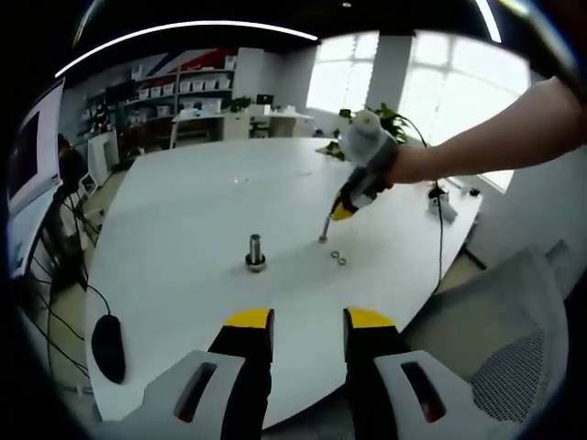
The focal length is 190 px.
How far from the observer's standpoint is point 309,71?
3.433m

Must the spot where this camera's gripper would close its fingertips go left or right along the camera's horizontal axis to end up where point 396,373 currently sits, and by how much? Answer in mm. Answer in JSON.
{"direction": "right", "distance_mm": 35}

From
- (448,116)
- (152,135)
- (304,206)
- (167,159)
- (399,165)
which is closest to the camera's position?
(399,165)

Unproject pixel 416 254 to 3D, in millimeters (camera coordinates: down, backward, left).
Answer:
(76, -428, -278)

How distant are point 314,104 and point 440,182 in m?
3.503

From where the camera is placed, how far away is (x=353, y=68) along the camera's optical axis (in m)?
2.594

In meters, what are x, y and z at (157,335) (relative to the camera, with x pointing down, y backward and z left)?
(0.160, -0.181, 0.213)

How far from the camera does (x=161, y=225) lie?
0.362 meters

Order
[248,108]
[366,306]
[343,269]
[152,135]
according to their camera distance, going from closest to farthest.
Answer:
1. [366,306]
2. [343,269]
3. [248,108]
4. [152,135]

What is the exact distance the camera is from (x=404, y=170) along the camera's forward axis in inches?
9.73

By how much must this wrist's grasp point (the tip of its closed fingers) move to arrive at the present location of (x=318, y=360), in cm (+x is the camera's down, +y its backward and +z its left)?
(13.1, -8.8, -1.9)

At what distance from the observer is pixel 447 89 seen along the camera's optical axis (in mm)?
1518

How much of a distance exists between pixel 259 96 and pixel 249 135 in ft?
3.524

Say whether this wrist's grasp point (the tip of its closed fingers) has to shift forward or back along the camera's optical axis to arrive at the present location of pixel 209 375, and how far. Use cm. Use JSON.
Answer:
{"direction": "back", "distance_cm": 7.3}

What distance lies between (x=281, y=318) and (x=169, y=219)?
352 millimetres

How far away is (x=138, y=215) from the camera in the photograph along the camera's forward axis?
36.8 cm

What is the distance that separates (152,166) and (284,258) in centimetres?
75.5

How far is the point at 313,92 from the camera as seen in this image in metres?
3.559

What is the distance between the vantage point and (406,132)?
221.5 centimetres

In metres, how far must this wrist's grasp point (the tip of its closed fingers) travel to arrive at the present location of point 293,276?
0.208

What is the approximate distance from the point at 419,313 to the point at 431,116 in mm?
2635

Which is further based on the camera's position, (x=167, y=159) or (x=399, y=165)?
(x=167, y=159)

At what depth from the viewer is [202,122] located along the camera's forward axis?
12.522ft

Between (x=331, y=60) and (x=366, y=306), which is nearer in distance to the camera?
(x=366, y=306)

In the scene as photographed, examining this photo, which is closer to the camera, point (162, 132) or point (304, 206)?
point (304, 206)

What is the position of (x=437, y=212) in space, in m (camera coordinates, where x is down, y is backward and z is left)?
(-0.048, -0.645, -0.524)

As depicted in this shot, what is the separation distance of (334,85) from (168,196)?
382.1cm
